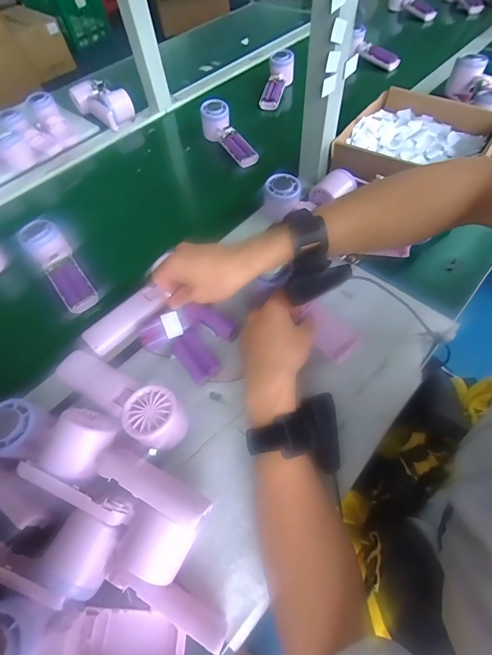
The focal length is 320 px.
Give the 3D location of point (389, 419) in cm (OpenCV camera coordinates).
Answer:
(15.5, 10.0, 34.2)

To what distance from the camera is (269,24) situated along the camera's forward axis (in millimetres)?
1056

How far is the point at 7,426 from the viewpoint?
31.9 centimetres

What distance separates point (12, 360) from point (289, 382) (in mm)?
520

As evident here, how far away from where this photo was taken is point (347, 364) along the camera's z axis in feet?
1.231

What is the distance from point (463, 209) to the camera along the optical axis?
0.291 m

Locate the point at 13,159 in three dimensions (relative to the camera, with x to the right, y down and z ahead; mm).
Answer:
(-440, -319, 598)

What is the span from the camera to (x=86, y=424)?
310 millimetres

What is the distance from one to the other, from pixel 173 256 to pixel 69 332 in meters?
0.408

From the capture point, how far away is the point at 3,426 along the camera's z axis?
0.319 m

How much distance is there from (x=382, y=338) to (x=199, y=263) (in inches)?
9.49

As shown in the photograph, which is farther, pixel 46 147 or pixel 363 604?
pixel 46 147

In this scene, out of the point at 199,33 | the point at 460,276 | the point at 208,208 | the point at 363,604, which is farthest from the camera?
the point at 199,33

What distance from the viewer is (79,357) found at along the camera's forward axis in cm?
36.5

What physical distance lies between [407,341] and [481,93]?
0.597 meters

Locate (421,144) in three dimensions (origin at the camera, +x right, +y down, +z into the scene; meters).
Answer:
(0.303, -0.317, 0.546)

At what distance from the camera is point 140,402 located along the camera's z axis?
1.029 feet

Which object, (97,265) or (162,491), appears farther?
(97,265)

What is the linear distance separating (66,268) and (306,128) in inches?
16.66

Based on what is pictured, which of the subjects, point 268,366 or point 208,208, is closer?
point 268,366

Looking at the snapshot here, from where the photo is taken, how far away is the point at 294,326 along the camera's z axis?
1.107ft

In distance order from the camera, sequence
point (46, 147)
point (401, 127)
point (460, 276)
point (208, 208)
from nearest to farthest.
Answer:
point (460, 276), point (401, 127), point (46, 147), point (208, 208)

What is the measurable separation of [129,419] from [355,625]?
24.7 centimetres
